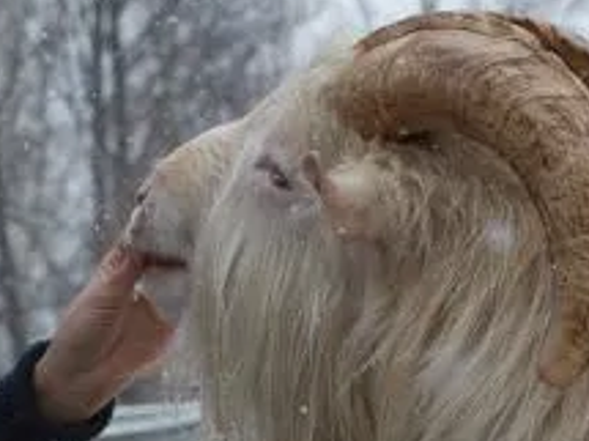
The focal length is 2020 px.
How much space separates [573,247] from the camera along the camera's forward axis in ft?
7.26

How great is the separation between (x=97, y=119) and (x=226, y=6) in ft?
5.55

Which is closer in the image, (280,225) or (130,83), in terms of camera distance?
(280,225)

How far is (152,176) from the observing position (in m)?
2.75

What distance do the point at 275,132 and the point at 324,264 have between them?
204 millimetres

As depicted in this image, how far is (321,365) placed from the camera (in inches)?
100

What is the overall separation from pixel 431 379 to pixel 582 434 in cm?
19

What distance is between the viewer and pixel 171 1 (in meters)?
18.7

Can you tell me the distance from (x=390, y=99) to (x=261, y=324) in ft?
1.10

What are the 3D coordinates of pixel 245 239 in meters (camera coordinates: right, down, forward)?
(-0.06, 0.02, 2.59)

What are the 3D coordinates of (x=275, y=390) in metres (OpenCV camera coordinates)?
(-0.02, 0.22, 2.58)

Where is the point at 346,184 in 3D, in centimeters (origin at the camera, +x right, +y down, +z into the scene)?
(6, -4, 250)

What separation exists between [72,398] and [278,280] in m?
0.40

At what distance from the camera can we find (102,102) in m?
18.2

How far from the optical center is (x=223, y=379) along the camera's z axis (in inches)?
104

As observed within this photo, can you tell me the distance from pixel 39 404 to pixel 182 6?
16.2 metres

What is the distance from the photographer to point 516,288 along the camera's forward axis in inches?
95.4

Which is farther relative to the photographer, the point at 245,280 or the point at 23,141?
the point at 23,141

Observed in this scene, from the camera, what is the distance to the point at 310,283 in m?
2.54

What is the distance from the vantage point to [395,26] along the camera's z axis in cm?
254

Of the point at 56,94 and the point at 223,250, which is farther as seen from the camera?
the point at 56,94
